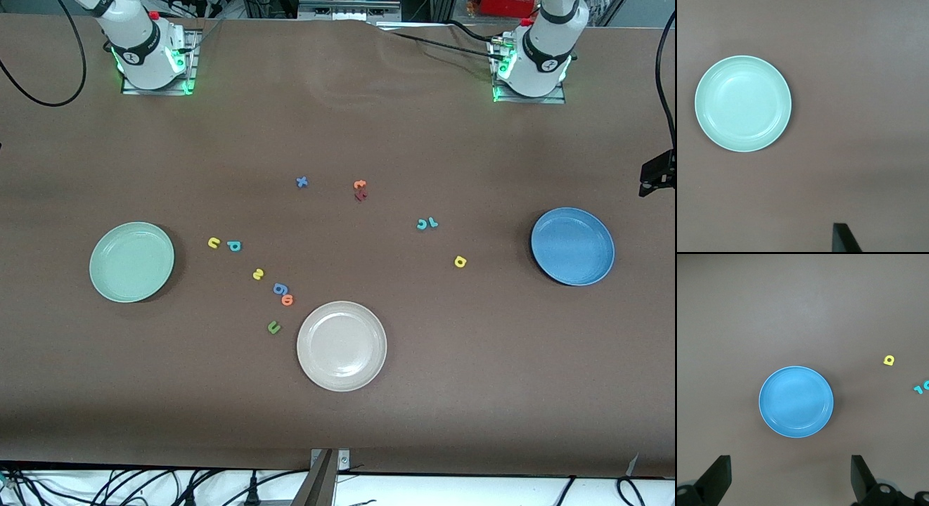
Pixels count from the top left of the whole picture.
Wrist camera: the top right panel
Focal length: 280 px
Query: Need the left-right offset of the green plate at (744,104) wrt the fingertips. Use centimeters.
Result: Left 4.3 cm.
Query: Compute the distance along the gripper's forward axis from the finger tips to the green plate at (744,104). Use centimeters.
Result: Approximately 43.6 cm.
